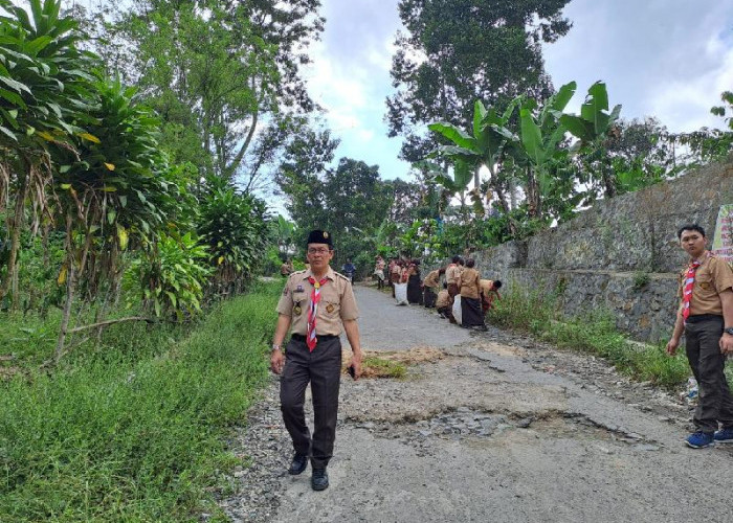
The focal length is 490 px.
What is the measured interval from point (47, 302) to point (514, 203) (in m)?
16.9

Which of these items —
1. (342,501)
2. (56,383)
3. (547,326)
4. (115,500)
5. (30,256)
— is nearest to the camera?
(115,500)

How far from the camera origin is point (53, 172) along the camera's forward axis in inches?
174

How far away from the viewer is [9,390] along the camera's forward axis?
3311 millimetres

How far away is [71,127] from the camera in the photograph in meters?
3.71

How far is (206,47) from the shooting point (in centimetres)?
1558

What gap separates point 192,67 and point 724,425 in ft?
53.2

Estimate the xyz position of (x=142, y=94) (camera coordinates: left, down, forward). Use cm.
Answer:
(685, -511, 1491)

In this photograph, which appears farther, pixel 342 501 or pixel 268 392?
pixel 268 392

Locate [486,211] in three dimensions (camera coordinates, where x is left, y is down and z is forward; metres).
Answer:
(-4.39, -1.82, 17.81)

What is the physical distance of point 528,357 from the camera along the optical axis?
7426 mm

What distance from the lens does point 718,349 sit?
377 cm

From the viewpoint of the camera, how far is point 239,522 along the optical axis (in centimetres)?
269

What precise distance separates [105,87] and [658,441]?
5.61m

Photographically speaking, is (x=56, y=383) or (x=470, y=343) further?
(x=470, y=343)

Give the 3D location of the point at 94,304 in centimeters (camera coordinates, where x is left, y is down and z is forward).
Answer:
(345, 55, 618)

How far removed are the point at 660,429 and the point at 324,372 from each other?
10.0 feet

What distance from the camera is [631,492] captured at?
3006 millimetres

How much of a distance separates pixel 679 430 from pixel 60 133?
559cm

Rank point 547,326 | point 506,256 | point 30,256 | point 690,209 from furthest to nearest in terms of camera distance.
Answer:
point 506,256 > point 547,326 > point 690,209 > point 30,256

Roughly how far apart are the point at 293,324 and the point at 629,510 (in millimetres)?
2326

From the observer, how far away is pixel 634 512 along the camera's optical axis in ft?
9.05

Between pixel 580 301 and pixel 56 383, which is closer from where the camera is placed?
pixel 56 383
